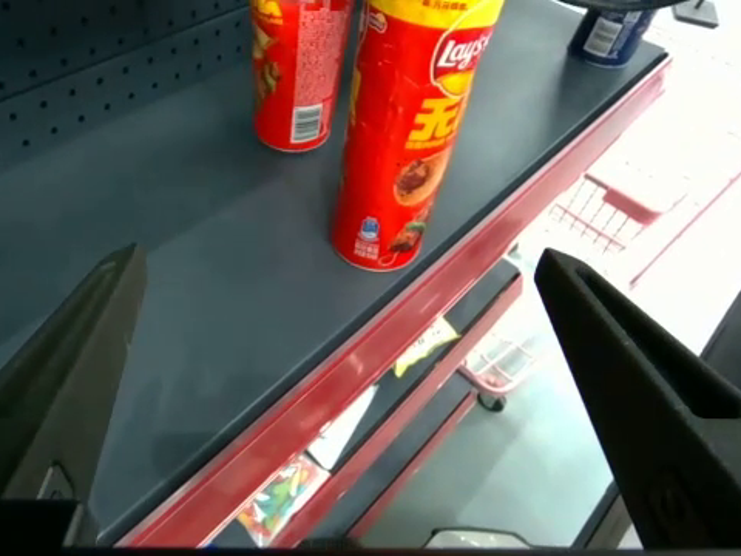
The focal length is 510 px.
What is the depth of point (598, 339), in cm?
10.3
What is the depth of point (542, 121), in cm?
47.8
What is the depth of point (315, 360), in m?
0.313
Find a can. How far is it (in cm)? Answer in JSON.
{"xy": [425, 36], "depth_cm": 23.5}
